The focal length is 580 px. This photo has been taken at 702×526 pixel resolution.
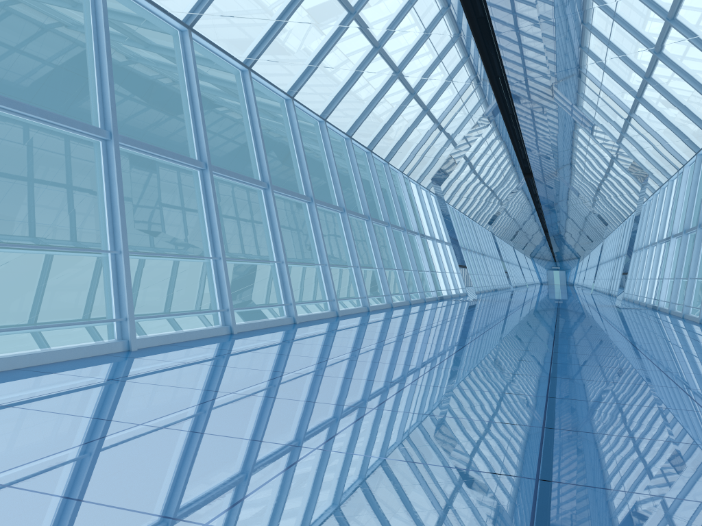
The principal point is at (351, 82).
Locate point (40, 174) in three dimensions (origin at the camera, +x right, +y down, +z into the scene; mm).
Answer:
(-25222, 7471, 47088)

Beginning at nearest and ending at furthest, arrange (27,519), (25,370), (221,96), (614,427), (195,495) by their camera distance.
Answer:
1. (27,519)
2. (195,495)
3. (614,427)
4. (25,370)
5. (221,96)

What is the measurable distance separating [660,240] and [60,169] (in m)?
43.5

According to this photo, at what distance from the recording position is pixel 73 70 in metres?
49.6

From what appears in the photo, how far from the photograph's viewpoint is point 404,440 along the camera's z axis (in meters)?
2.96

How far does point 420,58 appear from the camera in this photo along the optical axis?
8.26 meters

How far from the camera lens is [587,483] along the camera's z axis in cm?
242

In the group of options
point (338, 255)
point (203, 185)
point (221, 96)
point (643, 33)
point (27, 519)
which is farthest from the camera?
point (221, 96)

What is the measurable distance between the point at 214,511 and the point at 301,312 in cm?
2998

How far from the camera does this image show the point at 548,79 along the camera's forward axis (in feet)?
28.8

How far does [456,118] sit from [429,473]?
912 cm

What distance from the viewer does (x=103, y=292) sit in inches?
1629

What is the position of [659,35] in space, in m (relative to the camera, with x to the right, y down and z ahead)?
(4.13, -0.63, 7.78)

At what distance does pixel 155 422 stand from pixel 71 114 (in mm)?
50238

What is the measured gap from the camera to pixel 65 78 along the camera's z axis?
49.6 metres

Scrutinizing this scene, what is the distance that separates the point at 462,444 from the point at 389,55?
5929mm

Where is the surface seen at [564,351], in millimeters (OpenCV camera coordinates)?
(2540, 3200, 6905)

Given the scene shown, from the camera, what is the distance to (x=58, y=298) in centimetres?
4290

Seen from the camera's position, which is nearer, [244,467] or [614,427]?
[244,467]

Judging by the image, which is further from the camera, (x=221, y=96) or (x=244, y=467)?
(x=221, y=96)

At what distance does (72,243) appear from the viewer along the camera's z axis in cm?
4402

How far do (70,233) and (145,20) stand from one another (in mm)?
18018

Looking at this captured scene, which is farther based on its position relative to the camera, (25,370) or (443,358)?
(443,358)
